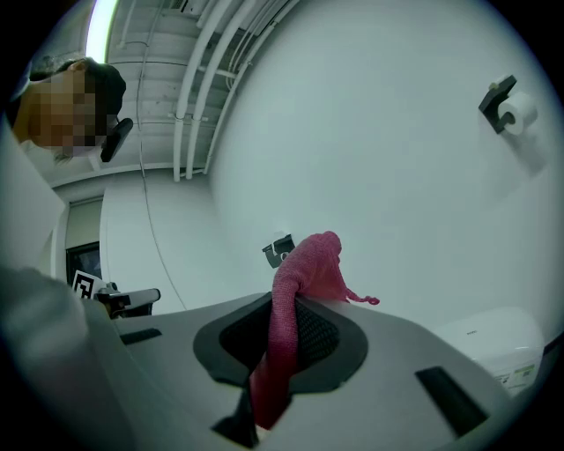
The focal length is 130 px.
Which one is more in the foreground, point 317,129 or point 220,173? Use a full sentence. In the depth comparison of point 317,129 and point 220,173, the closer one is point 317,129.
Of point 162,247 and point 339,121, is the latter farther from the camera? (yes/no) No.
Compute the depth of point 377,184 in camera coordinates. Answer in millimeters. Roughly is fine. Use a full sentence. The range from the camera to point 377,184 is 388 mm.
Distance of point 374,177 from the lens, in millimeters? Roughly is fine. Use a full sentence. The distance between the camera and point 374,177 comes out to 390 mm.
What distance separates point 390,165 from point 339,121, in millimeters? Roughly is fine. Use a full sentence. The estimated distance from point 339,121 to point 390,165 is 264 mm.
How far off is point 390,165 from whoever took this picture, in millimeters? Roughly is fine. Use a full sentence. Relative to the camera, point 390,165 sits at a depth of 343 mm.
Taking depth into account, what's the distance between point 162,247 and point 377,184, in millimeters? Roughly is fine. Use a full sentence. The 3D distance between point 162,247 and point 377,184 comes to 1924 mm.
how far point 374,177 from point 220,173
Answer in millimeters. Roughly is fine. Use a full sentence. From point 374,177 to point 220,173 it is 1535 mm.
